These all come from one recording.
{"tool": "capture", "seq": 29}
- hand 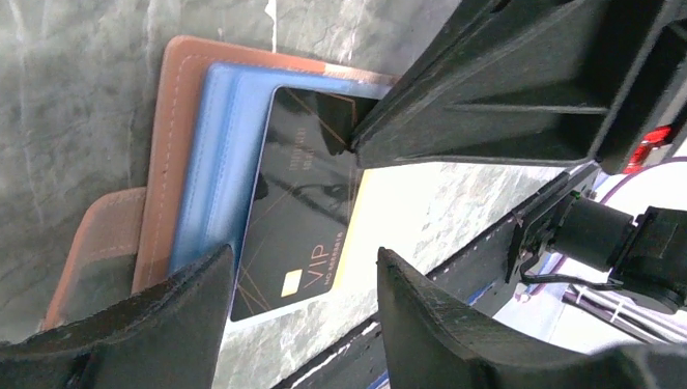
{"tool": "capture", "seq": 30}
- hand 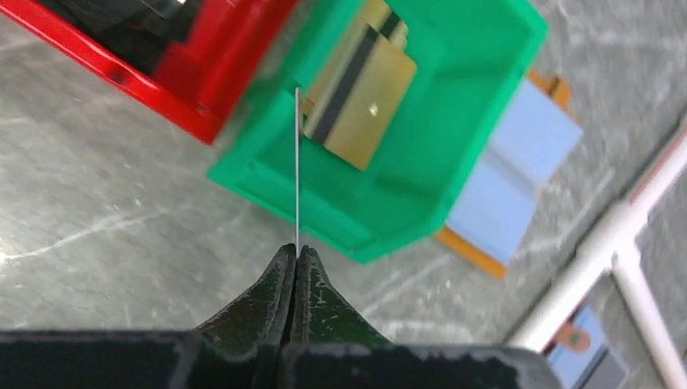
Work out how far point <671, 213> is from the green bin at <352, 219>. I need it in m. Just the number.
0.44
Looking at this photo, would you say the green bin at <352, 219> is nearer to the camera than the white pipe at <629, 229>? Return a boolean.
True
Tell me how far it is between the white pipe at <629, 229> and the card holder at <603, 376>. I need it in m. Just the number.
0.17
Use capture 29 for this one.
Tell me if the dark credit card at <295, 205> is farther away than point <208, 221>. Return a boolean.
True
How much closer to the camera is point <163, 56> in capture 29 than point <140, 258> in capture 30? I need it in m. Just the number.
0.15
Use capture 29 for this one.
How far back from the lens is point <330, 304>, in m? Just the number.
0.22
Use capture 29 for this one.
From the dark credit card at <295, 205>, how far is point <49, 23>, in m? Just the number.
0.09
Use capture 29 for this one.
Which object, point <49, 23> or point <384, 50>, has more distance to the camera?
point <384, 50>
